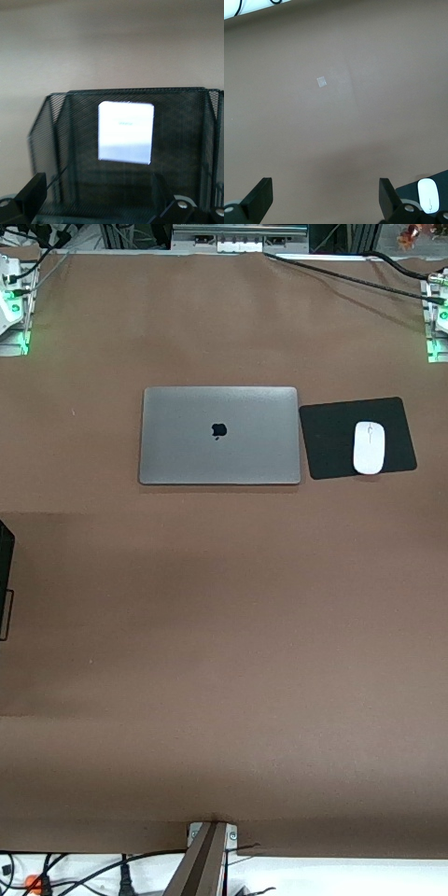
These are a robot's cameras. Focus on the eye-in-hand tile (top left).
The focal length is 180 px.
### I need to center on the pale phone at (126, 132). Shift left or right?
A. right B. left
A

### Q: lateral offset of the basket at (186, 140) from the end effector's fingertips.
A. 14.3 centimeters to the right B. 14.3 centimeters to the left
A

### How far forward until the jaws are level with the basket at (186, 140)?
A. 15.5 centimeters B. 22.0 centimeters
A

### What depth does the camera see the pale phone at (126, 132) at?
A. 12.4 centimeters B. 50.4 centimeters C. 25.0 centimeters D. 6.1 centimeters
C

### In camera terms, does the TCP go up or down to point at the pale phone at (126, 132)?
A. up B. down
A

